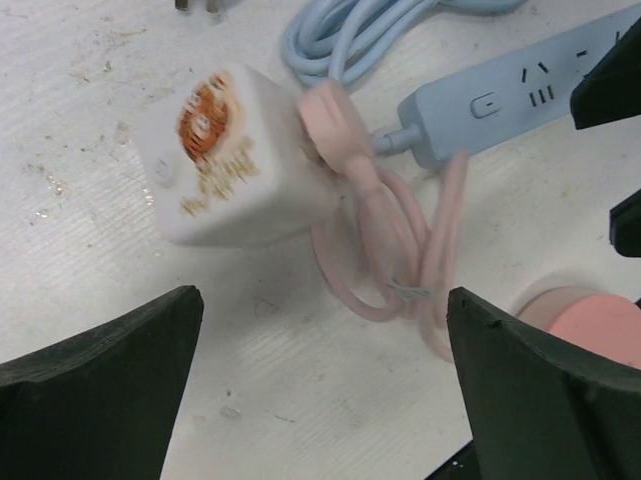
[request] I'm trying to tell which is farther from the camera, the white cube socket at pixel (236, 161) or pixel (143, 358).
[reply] white cube socket at pixel (236, 161)
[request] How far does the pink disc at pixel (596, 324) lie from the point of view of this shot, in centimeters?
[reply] 25.4
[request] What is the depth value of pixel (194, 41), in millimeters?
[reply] 221
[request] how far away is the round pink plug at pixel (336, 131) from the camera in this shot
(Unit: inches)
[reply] 6.2
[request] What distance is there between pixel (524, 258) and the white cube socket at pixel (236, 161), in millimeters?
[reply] 208
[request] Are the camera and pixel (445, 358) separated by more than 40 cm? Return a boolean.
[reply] False
